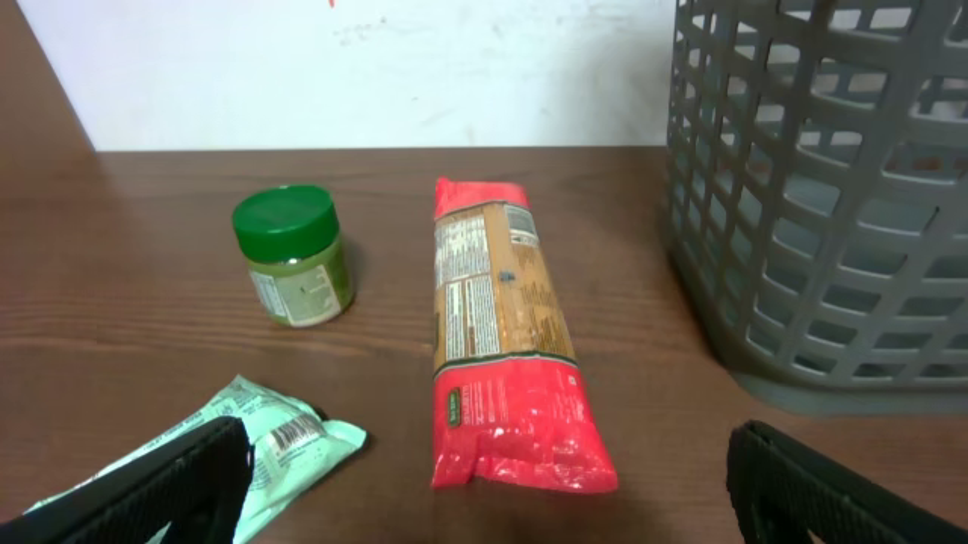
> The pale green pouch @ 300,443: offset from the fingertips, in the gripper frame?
The gripper should go 91 mm left, 109 mm down and 108 mm forward.
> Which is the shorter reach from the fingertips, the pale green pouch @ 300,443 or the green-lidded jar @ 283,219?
The pale green pouch is closer.
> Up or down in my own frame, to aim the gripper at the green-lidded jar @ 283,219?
It's down.
